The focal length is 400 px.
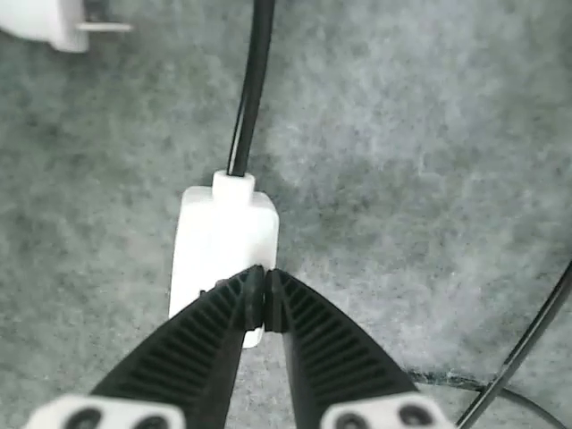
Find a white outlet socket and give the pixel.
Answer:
(224, 251)

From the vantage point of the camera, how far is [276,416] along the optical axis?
17.1cm

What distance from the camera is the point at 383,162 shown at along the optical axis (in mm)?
124

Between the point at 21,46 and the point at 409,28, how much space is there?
106 mm

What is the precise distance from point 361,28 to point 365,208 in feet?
0.174

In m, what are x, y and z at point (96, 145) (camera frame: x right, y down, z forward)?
(-0.060, -0.021, 0.122)

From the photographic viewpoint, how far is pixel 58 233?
135 millimetres

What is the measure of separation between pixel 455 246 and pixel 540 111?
0.048m

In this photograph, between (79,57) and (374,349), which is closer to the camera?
(374,349)

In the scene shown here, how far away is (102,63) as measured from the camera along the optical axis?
11.3 centimetres

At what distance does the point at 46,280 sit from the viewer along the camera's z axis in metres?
0.143

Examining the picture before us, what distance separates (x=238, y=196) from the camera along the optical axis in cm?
11.2

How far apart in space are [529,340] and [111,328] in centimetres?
15.7

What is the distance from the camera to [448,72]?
4.48 inches

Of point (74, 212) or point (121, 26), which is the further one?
point (74, 212)

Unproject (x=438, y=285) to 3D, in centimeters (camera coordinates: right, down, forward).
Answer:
(5.0, 2.5, 14.3)

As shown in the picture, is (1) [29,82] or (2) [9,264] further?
(2) [9,264]

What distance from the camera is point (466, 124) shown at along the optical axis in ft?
0.392
